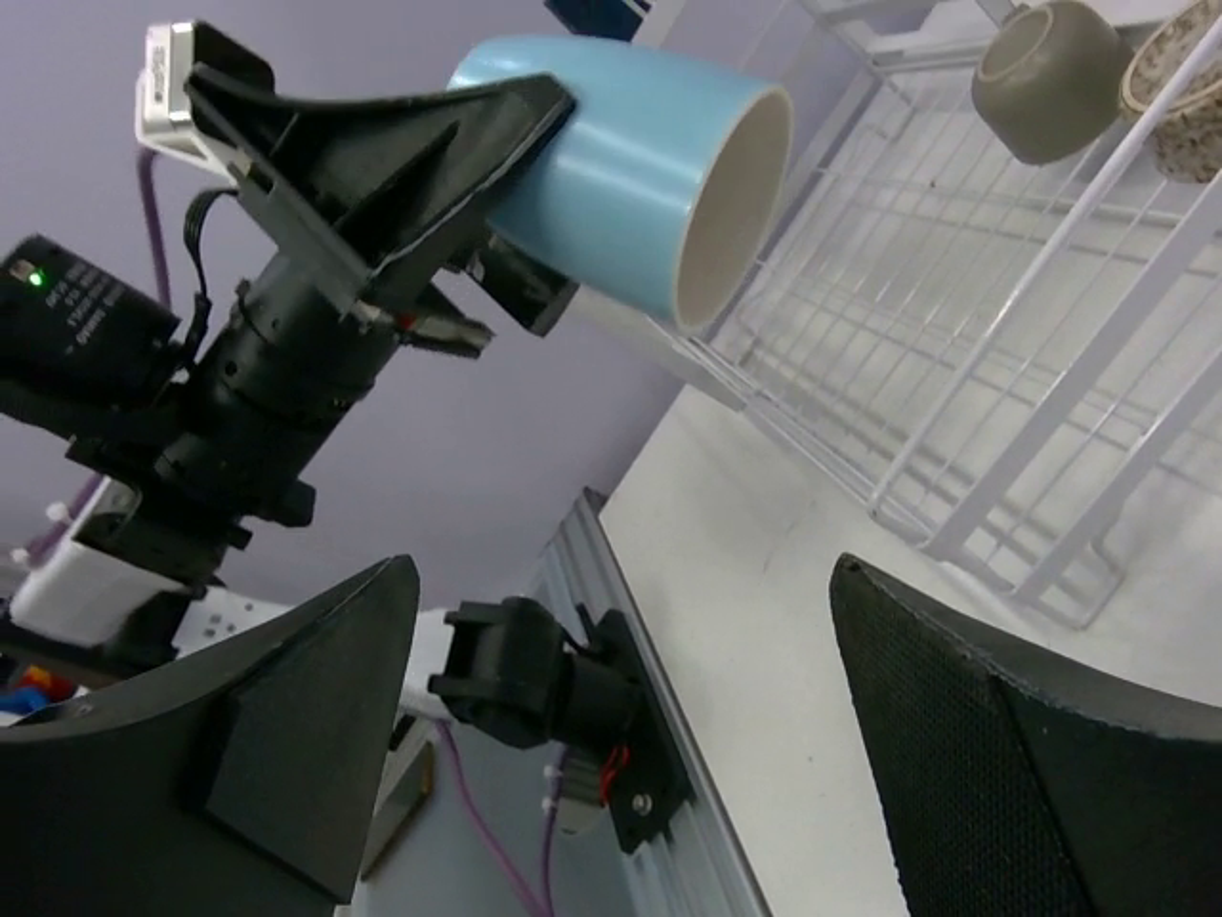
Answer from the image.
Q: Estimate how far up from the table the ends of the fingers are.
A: about 10.0in
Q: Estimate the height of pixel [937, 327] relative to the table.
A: about 0.0in
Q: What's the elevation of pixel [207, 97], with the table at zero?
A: about 15.0in
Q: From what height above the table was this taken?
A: about 12.8in
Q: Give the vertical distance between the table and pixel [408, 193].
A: about 12.5in
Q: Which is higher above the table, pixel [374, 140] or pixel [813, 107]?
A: pixel [374, 140]
